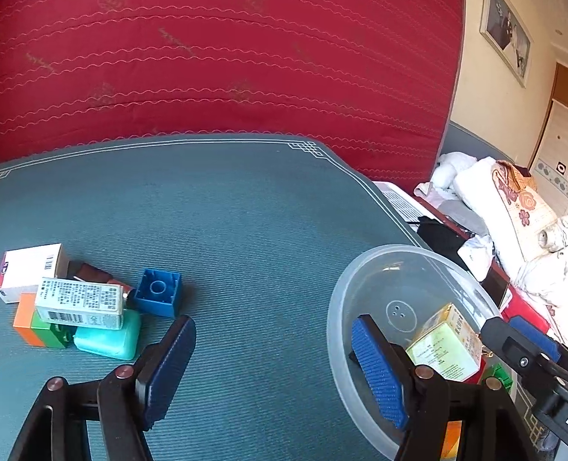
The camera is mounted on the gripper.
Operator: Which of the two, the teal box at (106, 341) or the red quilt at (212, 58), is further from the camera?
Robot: The red quilt
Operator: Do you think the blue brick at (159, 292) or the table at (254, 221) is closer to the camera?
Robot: The blue brick
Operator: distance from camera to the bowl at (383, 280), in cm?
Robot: 24.7 cm
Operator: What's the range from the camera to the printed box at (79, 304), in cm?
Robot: 12.4 cm
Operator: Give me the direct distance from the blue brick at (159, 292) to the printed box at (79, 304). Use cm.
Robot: 6.9 cm
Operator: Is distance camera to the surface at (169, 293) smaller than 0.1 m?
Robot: No
